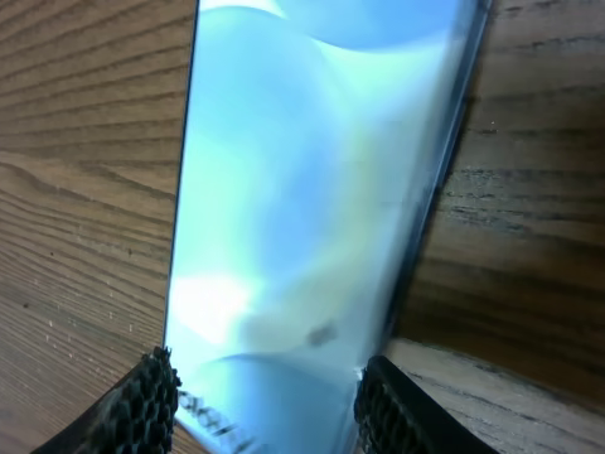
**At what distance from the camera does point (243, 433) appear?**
Approximately 131 mm

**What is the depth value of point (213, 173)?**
Approximately 123 mm

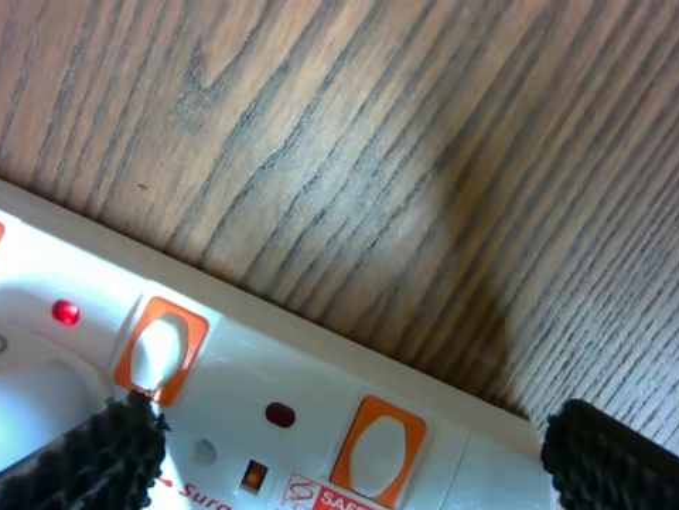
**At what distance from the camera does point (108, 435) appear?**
Approximately 77 mm

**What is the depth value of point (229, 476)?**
Approximately 106 mm

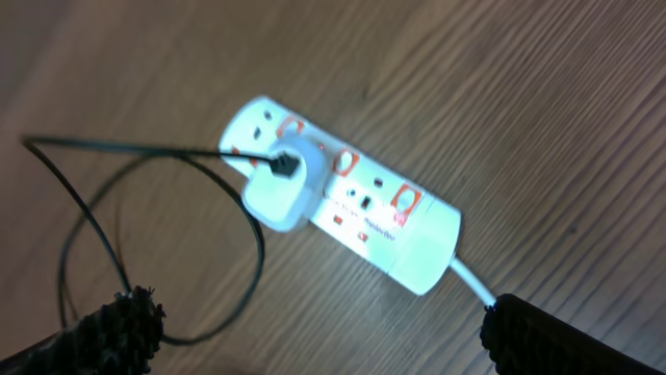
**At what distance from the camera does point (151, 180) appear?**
Approximately 343 mm

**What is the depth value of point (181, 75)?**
Approximately 343 mm

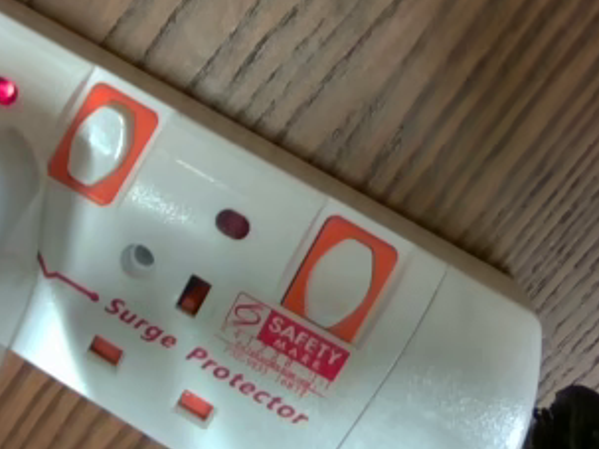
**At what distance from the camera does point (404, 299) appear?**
Approximately 126 mm

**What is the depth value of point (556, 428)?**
Approximately 100 mm

